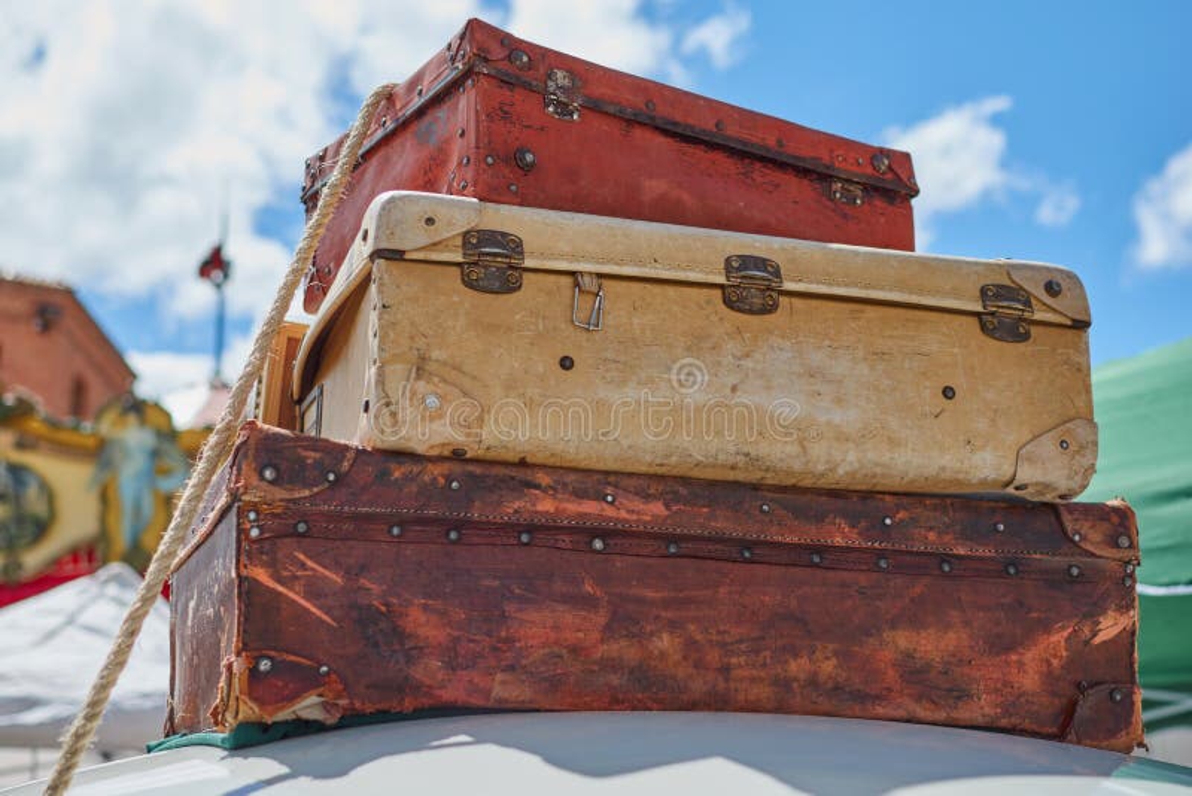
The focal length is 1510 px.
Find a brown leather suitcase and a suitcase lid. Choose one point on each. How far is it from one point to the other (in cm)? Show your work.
Brown leather suitcase: at (644, 595), depth ≈ 110.6 cm
Suitcase lid: at (687, 263), depth ≈ 116.7 cm
Gap across the image ≈ 25.2 cm
Depth gap = 116.7 - 110.6 = 6.1 cm
Straight-line distance = √(gap across the image² + depth gap²) = √(25.2² + 6.1²) = 25.9 cm
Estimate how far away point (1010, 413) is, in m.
1.222
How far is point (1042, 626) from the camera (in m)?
1.187
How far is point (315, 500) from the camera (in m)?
1.041
